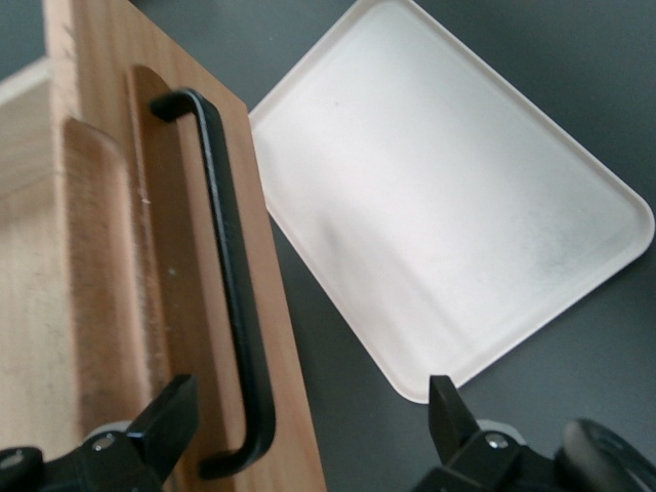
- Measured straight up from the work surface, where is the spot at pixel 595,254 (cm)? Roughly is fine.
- 0 cm
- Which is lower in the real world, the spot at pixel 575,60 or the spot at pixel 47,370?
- the spot at pixel 575,60
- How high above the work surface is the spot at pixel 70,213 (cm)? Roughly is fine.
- 30 cm
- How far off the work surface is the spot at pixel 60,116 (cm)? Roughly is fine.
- 30 cm
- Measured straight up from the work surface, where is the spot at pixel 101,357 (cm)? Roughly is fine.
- 29 cm
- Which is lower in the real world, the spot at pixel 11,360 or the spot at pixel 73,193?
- the spot at pixel 11,360
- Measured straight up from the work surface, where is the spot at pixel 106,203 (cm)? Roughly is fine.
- 29 cm
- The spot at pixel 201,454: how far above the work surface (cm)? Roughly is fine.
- 27 cm
